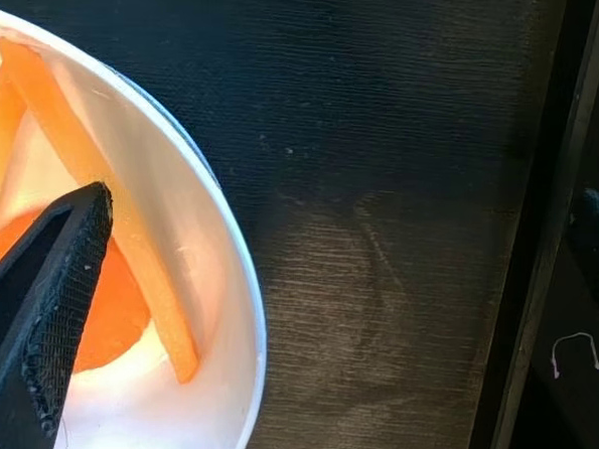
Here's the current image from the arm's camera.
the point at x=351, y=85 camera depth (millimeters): 150
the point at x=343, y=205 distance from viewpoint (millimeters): 159
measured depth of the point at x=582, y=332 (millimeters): 170
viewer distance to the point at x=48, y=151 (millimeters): 150
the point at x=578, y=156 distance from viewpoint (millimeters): 155
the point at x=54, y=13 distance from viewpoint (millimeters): 145
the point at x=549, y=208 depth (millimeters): 158
